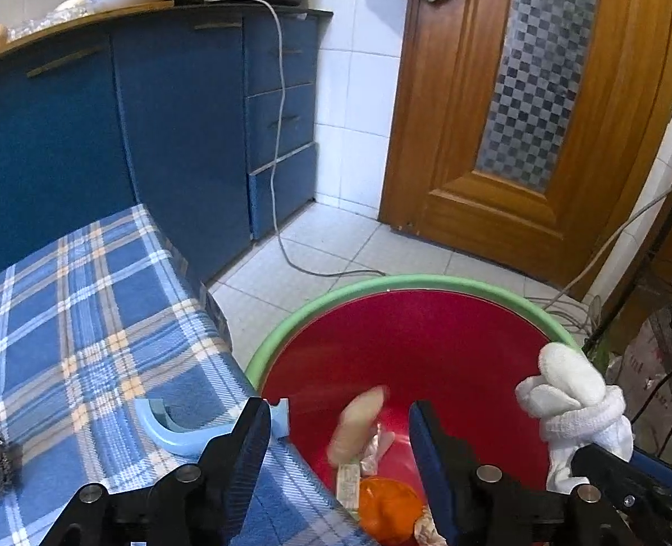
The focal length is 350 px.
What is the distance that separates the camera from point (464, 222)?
1.14m

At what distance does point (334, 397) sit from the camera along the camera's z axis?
0.32 metres

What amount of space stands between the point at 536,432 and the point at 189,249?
2.859 ft

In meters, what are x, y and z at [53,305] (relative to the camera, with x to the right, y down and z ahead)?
(-0.218, 0.016, 0.202)

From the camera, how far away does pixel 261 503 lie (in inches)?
4.76

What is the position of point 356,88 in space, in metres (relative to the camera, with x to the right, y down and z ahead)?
(0.066, -0.649, 1.092)

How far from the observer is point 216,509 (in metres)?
0.06

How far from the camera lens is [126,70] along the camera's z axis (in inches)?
19.33

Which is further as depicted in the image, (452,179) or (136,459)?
(452,179)

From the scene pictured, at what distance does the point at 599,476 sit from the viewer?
0.10 metres

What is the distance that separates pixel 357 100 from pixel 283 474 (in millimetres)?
1213

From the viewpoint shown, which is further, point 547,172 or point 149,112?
point 547,172

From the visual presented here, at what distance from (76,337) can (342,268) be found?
3.205 ft

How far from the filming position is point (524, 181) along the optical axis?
98.7 centimetres

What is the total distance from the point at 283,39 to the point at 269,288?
0.77 metres

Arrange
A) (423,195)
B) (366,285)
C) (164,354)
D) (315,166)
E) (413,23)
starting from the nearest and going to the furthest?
(164,354) < (366,285) < (413,23) < (423,195) < (315,166)

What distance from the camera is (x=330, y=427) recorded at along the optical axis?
34.3 cm

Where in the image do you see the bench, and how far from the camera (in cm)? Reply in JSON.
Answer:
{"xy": [70, 326], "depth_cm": 18.8}
